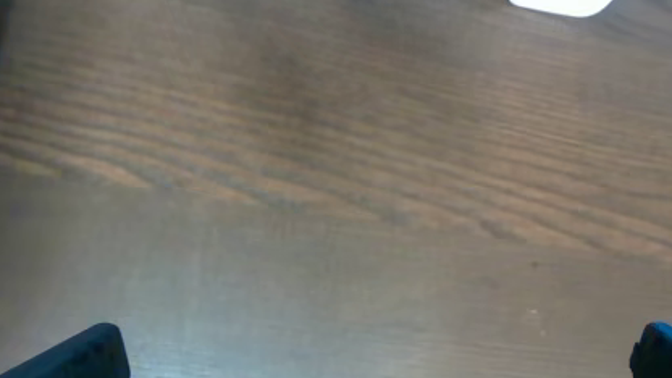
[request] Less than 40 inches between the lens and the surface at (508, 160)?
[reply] Yes.
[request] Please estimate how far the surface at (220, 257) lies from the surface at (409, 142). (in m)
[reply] Roughly 0.163 metres.
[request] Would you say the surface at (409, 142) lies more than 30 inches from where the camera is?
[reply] No.
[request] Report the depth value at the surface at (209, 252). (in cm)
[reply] Roughly 37.2 centimetres.
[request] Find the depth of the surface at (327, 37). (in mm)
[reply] Roughly 409 millimetres.
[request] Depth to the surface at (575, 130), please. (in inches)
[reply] Roughly 16.9 inches.
